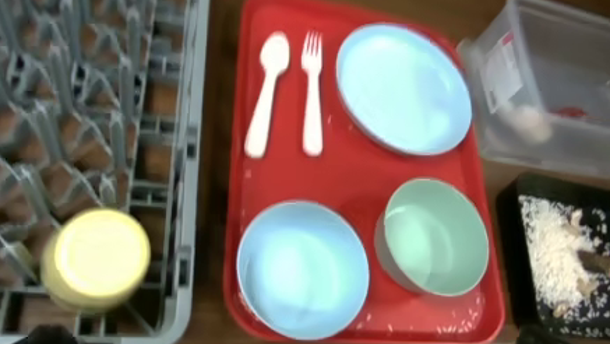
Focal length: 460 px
distance from the point at <522, 118> to the spot at <11, 66>?
Answer:
Close to 0.528 meters.
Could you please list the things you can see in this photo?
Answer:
I can see a red tray with a spoon, a fork, a plate and two bowls or cups, along with a grey rack, a yellow round object, a clear plastic container and a black tray of white bits.
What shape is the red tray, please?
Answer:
The red tray is rectangular with rounded corners.
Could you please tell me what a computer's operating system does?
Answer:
An operating system manages the computer's hardware and lets other programs run on it.
Between the spot at <372, 20> and the spot at <434, 281>, what's the distance?
Answer:
Somewhere around 0.337 meters.
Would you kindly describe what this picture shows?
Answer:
The picture shows tableware set out on a red tray on a brown surface, with a grey plastic rack on the left and containers on the right.
